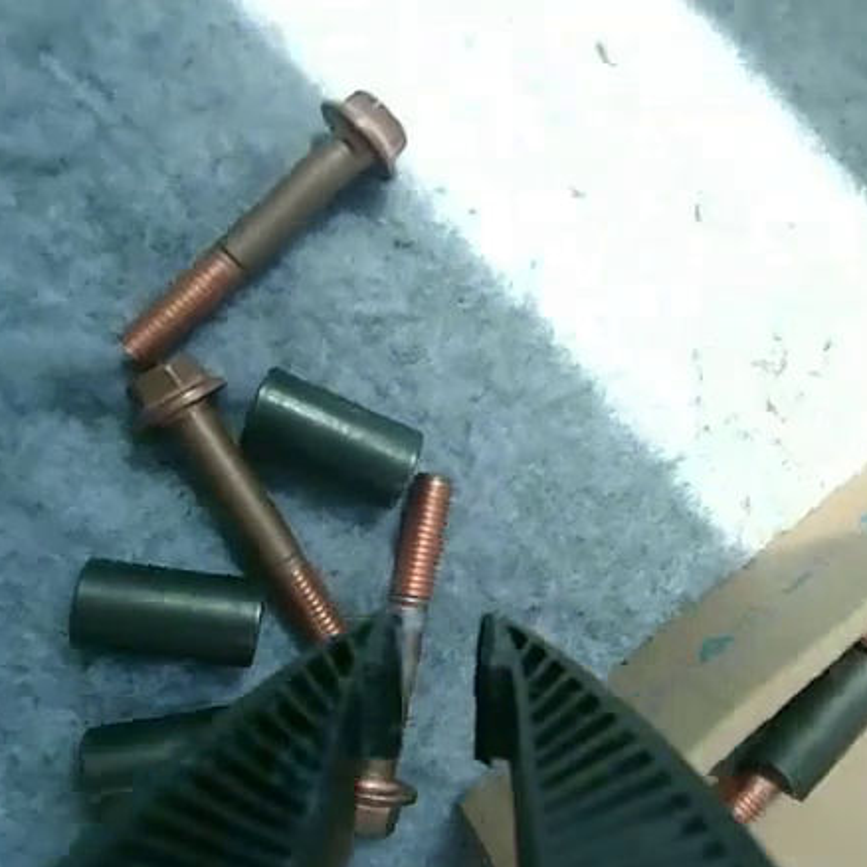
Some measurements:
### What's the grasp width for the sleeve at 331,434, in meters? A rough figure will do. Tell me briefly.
For the sleeve at 331,434, the width is 0.02 m.

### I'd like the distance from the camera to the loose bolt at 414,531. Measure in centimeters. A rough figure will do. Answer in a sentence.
The distance from the camera to the loose bolt at 414,531 is 19 cm.

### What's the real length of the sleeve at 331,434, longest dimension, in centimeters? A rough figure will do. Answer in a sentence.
The actual length of the sleeve at 331,434 is close to 3 cm.

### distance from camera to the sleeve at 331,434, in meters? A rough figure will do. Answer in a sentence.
Along the camera's viewing axis, the sleeve at 331,434 is 0.18 m out.

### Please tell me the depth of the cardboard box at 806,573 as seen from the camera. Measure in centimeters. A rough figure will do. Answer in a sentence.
The cardboard box at 806,573 appears at a camera distance of 19 cm.

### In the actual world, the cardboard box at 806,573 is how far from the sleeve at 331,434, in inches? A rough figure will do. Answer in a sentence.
Measured point to point, the cardboard box at 806,573 and the sleeve at 331,434 are 4 in apart.

